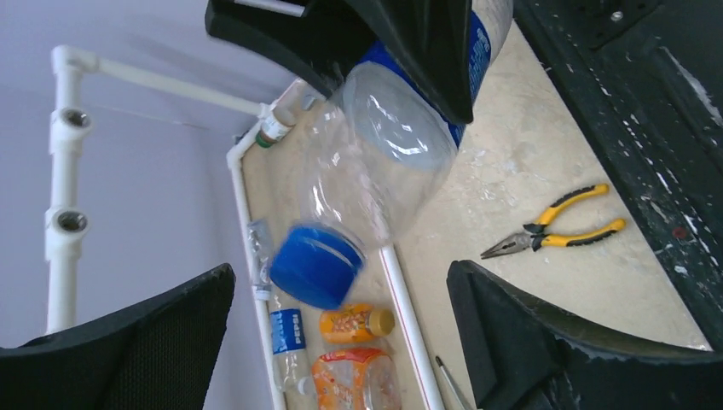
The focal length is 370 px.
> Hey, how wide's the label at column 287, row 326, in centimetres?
6 centimetres.
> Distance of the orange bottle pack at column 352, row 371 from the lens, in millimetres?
544 millimetres.
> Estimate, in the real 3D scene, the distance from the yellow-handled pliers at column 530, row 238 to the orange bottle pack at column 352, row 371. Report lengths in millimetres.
318 millimetres.
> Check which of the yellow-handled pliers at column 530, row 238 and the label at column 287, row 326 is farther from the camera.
The label.
